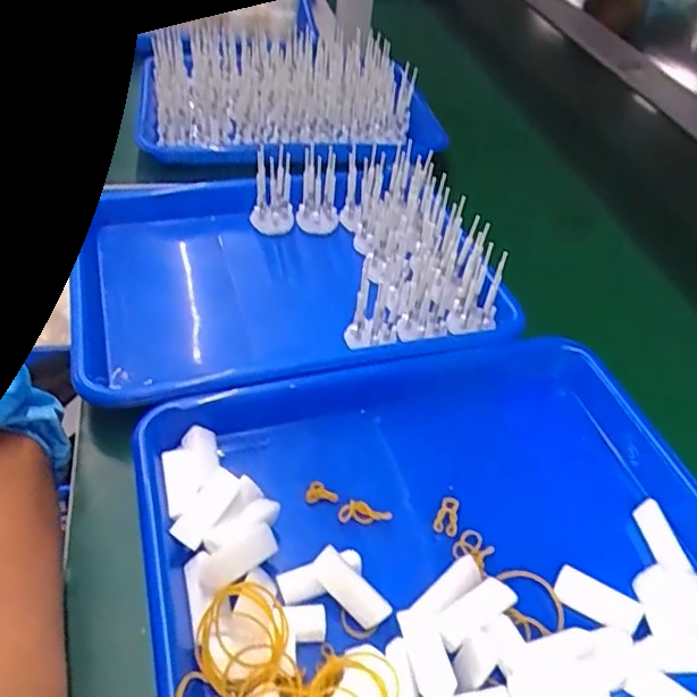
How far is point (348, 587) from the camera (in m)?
0.346
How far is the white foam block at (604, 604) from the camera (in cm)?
36.8
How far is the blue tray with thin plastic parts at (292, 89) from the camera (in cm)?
74.3
